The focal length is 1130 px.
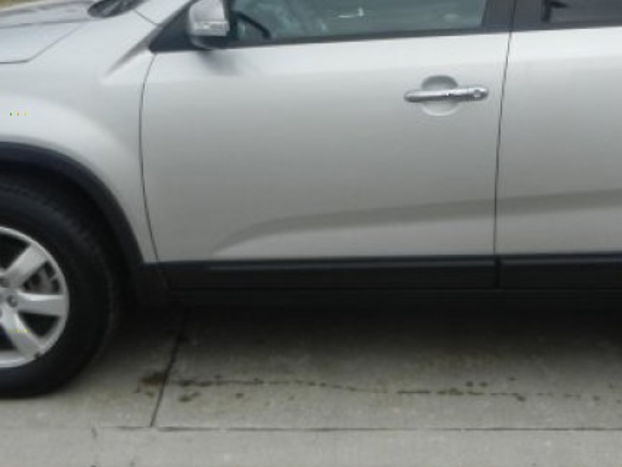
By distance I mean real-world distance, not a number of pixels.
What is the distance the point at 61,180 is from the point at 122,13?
2.05 ft

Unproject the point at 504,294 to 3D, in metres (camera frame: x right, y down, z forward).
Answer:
(0.65, 0.20, 3.76)

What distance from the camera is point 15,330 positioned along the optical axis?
3.95 m

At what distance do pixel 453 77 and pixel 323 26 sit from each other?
489 millimetres

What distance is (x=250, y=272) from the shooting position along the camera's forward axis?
12.5 ft

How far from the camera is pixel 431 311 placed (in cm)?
468

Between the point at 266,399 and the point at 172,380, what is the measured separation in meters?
0.39

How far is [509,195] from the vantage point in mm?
3595

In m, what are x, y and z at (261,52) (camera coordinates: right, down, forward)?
(-0.16, -0.58, 3.63)

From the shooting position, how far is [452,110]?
11.5ft

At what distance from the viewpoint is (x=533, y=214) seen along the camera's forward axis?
3.62 metres

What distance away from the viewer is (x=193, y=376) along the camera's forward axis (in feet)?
13.7

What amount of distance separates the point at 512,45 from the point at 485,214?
0.56 metres

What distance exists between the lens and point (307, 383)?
4090mm

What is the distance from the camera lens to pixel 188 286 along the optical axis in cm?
388

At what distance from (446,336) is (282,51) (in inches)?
55.8

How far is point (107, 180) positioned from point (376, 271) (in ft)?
2.99

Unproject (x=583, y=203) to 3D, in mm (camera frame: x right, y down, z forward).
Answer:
(880, -96, 3586)
